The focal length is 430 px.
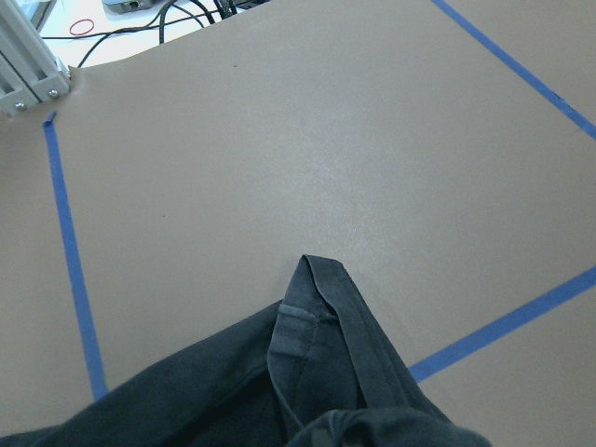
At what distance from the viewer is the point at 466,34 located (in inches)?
15.92

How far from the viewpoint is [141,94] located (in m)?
0.414

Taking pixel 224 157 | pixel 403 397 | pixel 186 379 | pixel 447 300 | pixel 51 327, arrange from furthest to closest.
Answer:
pixel 224 157 → pixel 51 327 → pixel 447 300 → pixel 186 379 → pixel 403 397

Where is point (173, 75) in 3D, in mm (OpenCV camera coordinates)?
(-123, -144, 423)

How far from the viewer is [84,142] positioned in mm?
388

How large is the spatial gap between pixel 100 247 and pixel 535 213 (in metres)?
0.317

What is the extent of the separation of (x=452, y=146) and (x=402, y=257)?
0.107 meters

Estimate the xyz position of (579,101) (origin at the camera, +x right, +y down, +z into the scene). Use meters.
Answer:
(0.226, -0.097, 0.345)

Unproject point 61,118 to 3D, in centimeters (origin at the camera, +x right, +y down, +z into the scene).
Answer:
(-22.4, -9.8, 40.7)

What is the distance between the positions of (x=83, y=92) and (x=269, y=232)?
25.5 centimetres

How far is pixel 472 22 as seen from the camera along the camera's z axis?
412mm

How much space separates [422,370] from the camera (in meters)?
0.254

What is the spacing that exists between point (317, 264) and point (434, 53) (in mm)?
238

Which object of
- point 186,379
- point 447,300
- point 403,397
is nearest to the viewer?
point 403,397

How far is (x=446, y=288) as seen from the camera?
0.278 metres

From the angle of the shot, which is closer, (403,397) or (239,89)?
(403,397)

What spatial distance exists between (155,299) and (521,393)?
235mm

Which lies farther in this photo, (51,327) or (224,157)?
(224,157)

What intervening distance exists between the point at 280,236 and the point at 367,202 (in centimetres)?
6.9

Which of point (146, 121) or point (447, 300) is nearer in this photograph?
point (447, 300)

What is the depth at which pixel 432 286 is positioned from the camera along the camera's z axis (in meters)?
0.280

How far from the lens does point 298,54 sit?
1.372ft

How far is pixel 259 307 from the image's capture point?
286 millimetres
